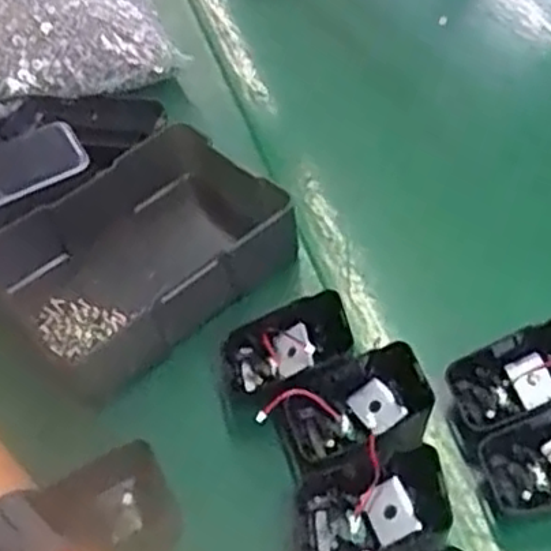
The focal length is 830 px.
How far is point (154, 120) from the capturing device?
0.59m

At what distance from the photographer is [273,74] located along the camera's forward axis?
1.27m

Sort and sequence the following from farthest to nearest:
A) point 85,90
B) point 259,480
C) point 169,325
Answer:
point 85,90 > point 169,325 > point 259,480

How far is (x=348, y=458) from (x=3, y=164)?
0.28 m

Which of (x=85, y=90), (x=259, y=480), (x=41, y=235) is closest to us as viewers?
(x=259, y=480)

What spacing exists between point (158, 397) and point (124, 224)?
141 millimetres

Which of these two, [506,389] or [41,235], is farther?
[41,235]

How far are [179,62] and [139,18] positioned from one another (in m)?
0.05

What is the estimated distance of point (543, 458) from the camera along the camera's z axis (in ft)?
1.34

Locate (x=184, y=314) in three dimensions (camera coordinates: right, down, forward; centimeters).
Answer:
(-5.1, 2.2, 47.5)

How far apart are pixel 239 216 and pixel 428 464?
22.3 cm

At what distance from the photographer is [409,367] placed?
41.6cm

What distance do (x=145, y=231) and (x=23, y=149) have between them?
0.09 meters

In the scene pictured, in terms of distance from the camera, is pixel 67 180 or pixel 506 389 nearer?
pixel 506 389

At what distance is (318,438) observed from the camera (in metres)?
0.43

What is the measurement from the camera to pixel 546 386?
429 millimetres

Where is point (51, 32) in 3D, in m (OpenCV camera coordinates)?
(-0.163, -0.178, 0.609)

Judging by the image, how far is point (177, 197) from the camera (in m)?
0.56

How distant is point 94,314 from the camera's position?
0.49 meters

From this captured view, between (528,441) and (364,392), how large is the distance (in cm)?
8.4

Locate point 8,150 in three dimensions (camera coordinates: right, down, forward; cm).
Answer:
(-16.7, -7.9, 53.2)

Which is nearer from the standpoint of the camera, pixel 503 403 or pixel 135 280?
pixel 503 403

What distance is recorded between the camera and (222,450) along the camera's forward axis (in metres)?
0.44
